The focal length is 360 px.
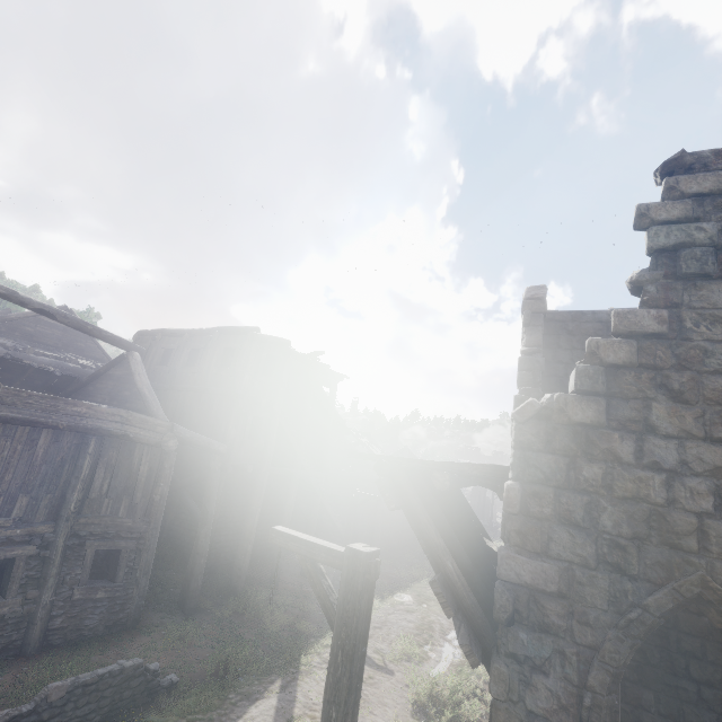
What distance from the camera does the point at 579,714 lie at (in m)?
3.95

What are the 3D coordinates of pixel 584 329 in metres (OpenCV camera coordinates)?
(6.28, -0.87, 10.12)

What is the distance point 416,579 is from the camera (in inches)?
866

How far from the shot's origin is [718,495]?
402 centimetres

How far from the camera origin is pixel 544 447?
4.81 metres

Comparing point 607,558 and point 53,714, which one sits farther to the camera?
point 53,714

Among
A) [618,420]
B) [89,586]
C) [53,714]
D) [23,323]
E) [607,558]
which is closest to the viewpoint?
[607,558]

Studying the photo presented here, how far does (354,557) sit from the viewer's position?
392 cm

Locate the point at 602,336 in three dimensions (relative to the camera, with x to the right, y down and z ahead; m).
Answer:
(6.64, -0.67, 9.91)

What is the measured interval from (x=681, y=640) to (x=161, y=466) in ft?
45.7

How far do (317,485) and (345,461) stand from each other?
9.47 metres

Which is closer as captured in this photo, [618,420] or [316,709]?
[618,420]

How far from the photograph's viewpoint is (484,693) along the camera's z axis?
11.0 meters

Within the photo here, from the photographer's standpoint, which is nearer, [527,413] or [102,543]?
[527,413]

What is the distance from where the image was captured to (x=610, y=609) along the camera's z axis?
13.4 ft

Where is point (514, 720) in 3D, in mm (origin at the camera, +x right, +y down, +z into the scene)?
(1765, 4117, 4137)

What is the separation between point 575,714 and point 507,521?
1.98 meters

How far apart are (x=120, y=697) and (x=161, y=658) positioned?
227cm

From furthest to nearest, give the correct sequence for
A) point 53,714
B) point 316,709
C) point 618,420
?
point 316,709 → point 53,714 → point 618,420

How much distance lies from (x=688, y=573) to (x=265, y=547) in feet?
62.5

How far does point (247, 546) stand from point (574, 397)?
47.3 ft

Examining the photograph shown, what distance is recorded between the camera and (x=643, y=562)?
4.10m

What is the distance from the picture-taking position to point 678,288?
187 inches
